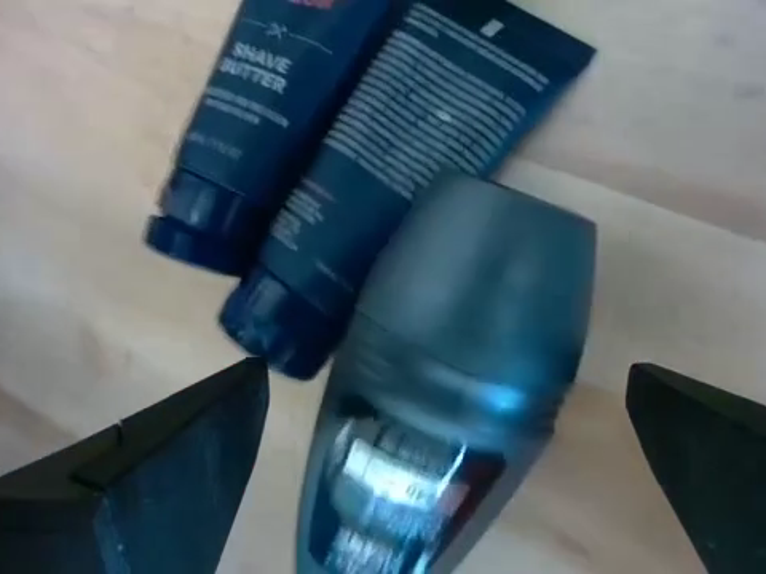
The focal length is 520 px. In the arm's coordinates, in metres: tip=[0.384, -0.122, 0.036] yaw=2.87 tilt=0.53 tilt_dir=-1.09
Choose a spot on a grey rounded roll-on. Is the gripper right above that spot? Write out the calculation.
Grey rounded roll-on: at (471, 303)
Where the gripper would land: (451, 382)
Gap right in the image ≈ 0.009 m
Gap up in the image ≈ 0.016 m
Image right, in the arm's axes = (cos(yaw), sin(yaw)) = (cos(2.87), sin(2.87)) = (-0.963, 0.268)
Image up, in the arm's axes = (-sin(yaw), cos(yaw)) = (-0.268, -0.963)
Move = gap right × image right + gap up × image up = 0.009 × (-0.963, 0.268) + 0.016 × (-0.268, -0.963) = (-0.013, -0.013) m
New position = tip + move = (0.384, -0.122) + (-0.013, -0.013) = (0.371, -0.135) m
Distance to move = √((-0.013)² + (-0.013)²) = 0.018 m
Lined up (within 0.02 m)? 0.018 < 0.02, so yes
